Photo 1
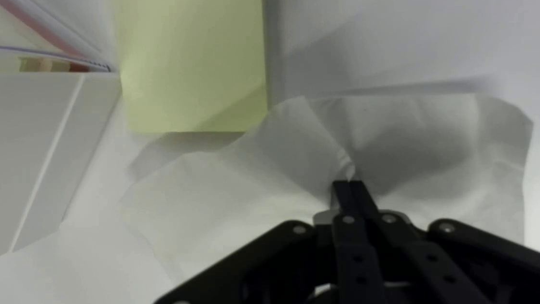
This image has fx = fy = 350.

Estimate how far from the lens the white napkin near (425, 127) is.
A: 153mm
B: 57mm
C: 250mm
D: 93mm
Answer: A: 153mm
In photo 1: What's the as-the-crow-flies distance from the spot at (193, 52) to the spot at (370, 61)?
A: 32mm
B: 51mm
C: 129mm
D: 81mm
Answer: D: 81mm
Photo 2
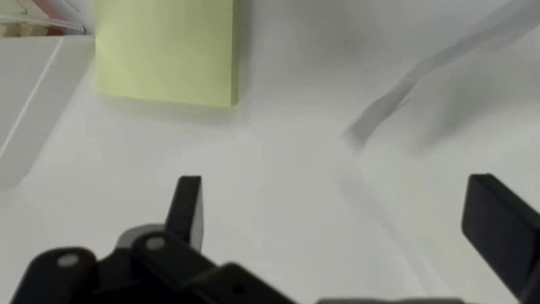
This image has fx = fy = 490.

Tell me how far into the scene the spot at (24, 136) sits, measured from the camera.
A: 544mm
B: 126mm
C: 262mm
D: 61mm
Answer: C: 262mm
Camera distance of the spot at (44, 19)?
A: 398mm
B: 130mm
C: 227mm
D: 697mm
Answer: C: 227mm
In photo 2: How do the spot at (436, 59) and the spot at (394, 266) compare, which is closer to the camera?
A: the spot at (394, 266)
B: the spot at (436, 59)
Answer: B: the spot at (436, 59)
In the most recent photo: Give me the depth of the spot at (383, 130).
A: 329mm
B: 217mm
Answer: B: 217mm
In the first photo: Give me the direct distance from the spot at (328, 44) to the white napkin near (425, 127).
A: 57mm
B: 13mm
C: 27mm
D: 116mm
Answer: A: 57mm
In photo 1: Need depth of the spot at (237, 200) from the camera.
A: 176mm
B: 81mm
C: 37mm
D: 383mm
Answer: A: 176mm
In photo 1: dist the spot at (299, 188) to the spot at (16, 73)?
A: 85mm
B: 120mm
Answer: B: 120mm
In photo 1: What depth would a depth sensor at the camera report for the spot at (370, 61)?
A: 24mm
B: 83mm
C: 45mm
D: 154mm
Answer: D: 154mm
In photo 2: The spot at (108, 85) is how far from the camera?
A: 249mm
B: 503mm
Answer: A: 249mm
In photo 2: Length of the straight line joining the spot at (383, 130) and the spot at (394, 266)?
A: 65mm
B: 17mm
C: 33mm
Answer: A: 65mm
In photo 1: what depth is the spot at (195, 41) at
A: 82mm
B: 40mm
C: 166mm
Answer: C: 166mm
